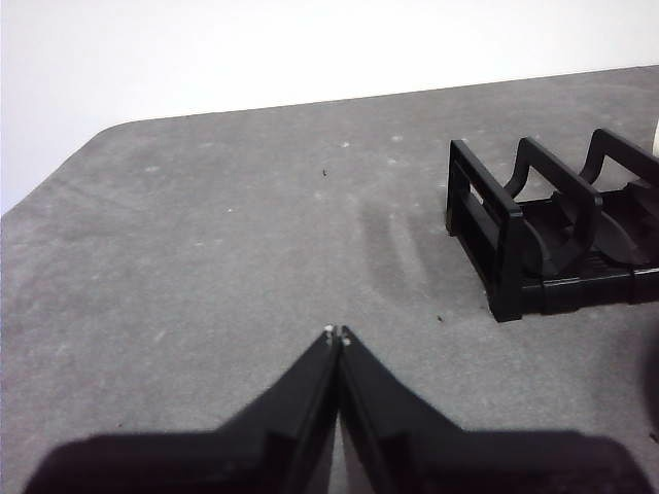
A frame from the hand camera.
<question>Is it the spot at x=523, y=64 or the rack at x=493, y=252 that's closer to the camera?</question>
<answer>The rack at x=493, y=252.</answer>
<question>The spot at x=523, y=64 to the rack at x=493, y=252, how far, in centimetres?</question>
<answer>56.7 centimetres.</answer>
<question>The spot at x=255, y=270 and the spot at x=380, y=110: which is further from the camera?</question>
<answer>The spot at x=380, y=110.</answer>
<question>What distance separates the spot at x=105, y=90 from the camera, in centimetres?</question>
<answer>71.7 centimetres.</answer>
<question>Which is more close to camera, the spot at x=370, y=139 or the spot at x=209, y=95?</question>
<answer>The spot at x=370, y=139.</answer>
